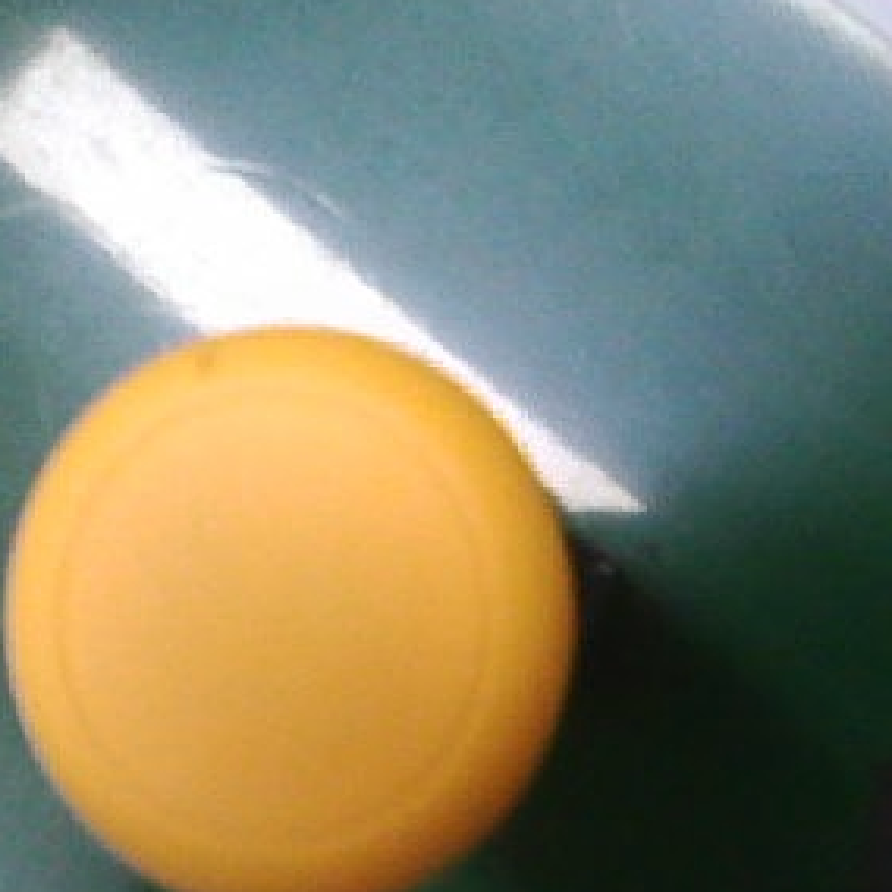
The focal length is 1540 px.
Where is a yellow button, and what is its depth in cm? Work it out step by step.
Position in the image: (290, 614)
Edges: (7, 623), (573, 623)
Size in pixels = 573 - 7 = 566 px
True size ≈ 3.8 cm
Depth = focal length · true size / size in pixels = 1540 · 3.8 / 566 = 10.3 cm
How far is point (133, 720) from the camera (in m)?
0.100
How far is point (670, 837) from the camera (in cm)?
16.9
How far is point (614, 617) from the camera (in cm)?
17.1
